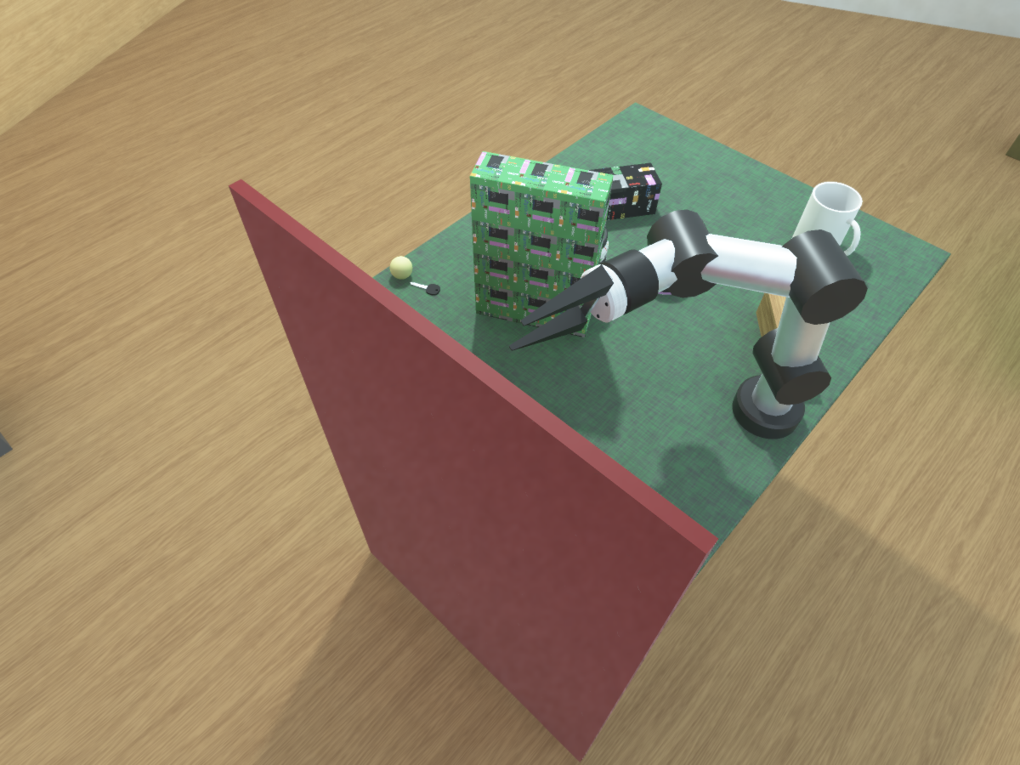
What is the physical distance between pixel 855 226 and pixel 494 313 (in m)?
0.637

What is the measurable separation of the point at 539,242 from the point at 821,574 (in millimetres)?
1390

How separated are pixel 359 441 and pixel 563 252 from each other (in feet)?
1.686

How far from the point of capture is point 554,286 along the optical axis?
1.063 m

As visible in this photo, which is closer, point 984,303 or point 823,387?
point 823,387

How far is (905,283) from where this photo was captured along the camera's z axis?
122.0 centimetres

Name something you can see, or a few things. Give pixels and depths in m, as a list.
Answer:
- mug (830,218): 1.176 m
- key (428,288): 1.197 m

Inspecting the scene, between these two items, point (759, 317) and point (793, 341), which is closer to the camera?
point (793, 341)

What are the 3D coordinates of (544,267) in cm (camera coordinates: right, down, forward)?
(5.2, -17.5, 103.6)

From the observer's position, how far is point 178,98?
3.232 m

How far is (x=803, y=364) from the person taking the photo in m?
0.903

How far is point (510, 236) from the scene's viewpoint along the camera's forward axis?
1.007 metres

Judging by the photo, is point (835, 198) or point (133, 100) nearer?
point (835, 198)

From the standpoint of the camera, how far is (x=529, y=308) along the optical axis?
1.117 m

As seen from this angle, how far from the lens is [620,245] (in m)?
1.273

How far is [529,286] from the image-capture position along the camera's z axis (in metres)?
1.077

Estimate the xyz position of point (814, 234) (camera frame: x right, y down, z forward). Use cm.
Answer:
(35.8, -17.4, 80.0)

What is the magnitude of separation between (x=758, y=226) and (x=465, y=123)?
2137 mm
